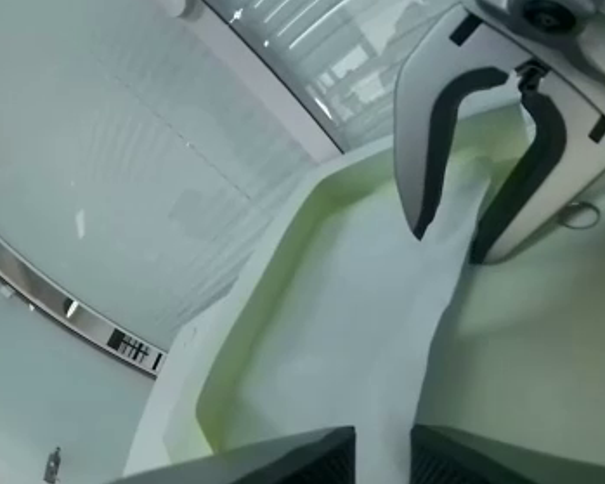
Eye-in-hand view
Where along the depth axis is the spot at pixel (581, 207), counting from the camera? roughly 0.110 meters
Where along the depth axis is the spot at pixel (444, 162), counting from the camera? roughly 0.118 meters
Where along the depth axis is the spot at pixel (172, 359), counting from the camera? roughly 0.674 meters
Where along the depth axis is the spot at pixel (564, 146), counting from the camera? roughly 0.079 meters
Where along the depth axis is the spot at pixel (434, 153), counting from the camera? roughly 0.117 meters
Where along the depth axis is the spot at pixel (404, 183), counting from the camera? roughly 0.131 meters
